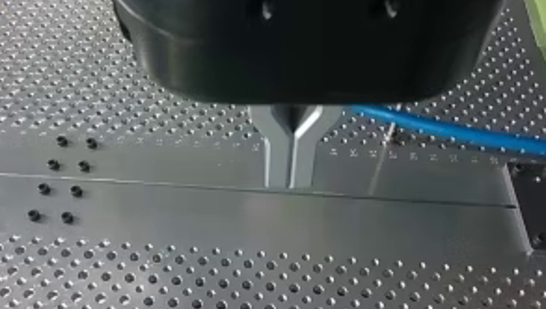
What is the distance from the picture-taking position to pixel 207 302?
46.7 cm

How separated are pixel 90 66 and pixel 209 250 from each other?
0.926 feet

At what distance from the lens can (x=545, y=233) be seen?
52.4cm

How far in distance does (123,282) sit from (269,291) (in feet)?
0.404

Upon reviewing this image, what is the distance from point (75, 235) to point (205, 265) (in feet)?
0.400

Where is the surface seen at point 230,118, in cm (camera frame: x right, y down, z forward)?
(-4.6, -3.9, 60.3)

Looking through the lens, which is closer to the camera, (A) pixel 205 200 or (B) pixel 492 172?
(A) pixel 205 200

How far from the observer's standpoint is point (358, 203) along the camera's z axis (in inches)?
21.29

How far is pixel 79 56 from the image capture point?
0.653m

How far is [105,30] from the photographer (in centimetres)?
68.6

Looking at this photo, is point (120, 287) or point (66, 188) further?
point (66, 188)

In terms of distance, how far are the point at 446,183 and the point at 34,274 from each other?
38.9 cm

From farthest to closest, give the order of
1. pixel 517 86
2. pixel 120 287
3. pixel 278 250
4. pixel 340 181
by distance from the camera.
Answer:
pixel 517 86, pixel 340 181, pixel 278 250, pixel 120 287

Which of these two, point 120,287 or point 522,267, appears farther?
point 522,267

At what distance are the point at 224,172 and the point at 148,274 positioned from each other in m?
0.128

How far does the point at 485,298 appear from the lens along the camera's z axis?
0.485m

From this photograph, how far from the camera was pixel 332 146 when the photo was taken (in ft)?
1.919

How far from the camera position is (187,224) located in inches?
20.26

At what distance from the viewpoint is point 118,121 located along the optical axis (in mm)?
591

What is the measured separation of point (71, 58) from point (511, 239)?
50.3 centimetres

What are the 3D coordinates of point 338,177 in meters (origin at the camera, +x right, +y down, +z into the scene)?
(0.064, 0.023, 0.559)

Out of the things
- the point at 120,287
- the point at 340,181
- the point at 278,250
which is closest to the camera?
the point at 120,287

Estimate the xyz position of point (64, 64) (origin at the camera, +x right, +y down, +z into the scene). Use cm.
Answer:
(-24.1, -10.4, 64.3)
